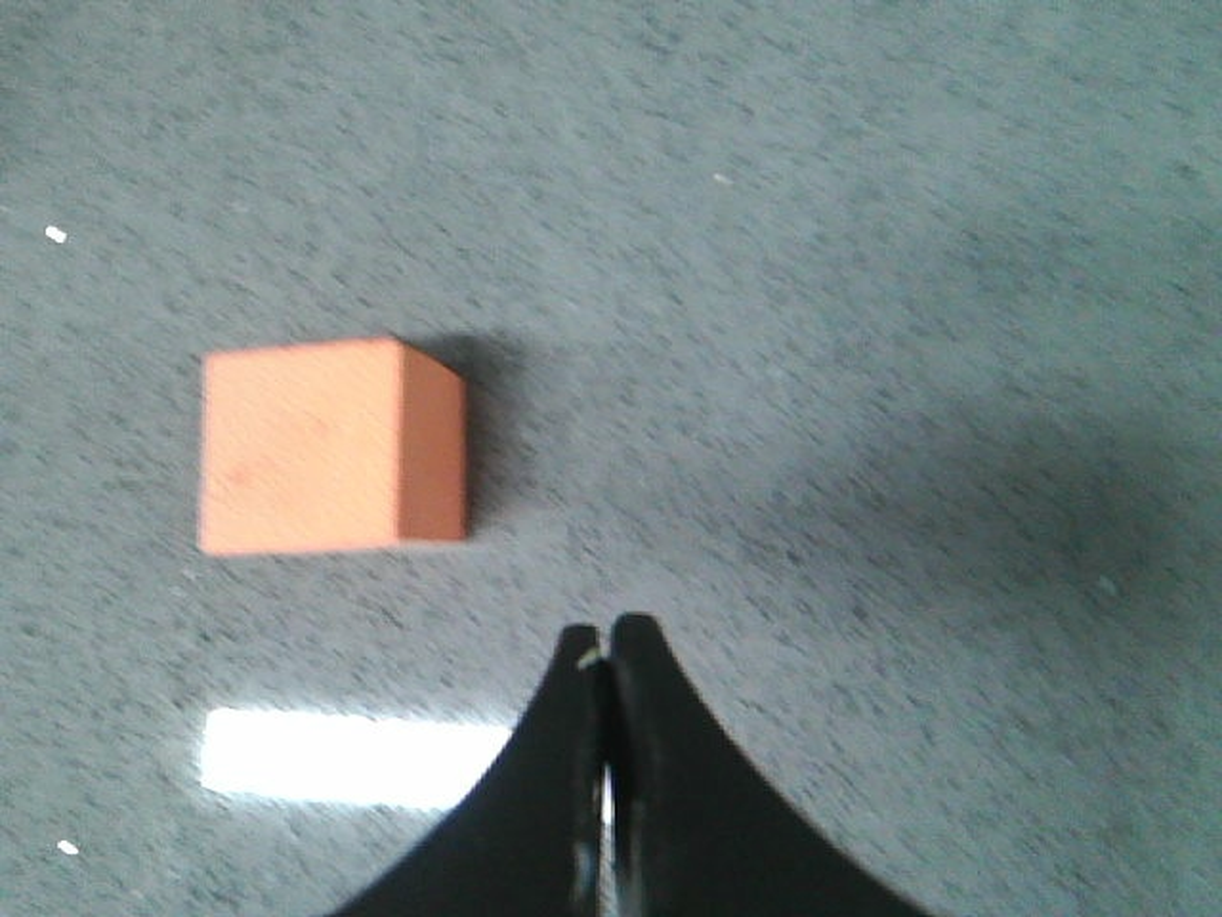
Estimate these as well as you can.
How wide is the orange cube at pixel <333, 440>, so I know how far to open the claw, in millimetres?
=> Close to 81 millimetres.
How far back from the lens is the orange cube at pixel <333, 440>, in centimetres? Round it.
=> 27 centimetres.
